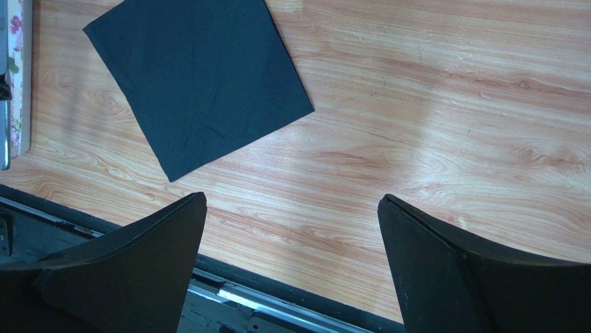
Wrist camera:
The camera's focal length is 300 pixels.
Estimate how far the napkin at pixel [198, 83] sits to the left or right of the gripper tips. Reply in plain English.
The left/right displacement of the napkin at pixel [198, 83] relative to the tool tip is 10.1 cm to the left.

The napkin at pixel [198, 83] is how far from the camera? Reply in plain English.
The camera sees the napkin at pixel [198, 83] at a depth of 32.1 cm.

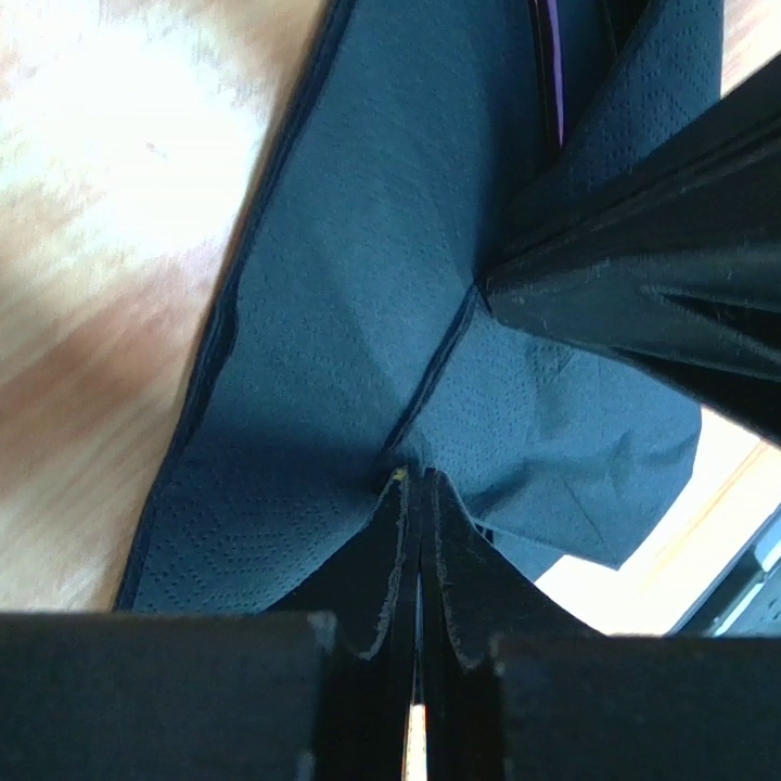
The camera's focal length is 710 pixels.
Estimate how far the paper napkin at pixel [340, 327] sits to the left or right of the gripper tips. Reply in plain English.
The left/right displacement of the paper napkin at pixel [340, 327] relative to the tool tip is 1.4 cm to the left.

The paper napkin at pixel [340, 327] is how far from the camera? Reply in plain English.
The camera sees the paper napkin at pixel [340, 327] at a depth of 12.1 cm.

